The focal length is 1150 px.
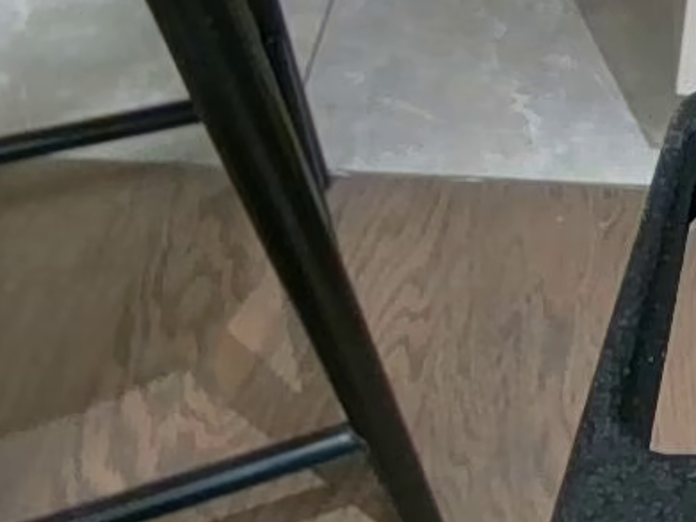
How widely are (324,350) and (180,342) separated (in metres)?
0.312

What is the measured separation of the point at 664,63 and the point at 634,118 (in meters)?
0.091

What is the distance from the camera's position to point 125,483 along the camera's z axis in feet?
2.951

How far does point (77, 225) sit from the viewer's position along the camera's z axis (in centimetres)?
106.9

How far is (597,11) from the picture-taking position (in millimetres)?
1212

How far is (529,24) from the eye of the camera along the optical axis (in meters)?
1.208

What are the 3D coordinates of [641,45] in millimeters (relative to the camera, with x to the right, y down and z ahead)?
(304, -226, 1171)

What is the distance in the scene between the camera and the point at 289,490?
2.882ft

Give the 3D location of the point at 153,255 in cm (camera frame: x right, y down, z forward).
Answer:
(-15.3, -0.7, 103.3)

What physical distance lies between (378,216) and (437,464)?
0.247 m

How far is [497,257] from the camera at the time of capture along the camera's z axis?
0.983m

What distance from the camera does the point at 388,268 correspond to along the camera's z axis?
0.992m

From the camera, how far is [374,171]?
107.2cm

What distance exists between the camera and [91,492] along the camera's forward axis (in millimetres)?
898

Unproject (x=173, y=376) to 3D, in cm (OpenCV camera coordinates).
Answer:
(-12.4, 8.6, 94.9)
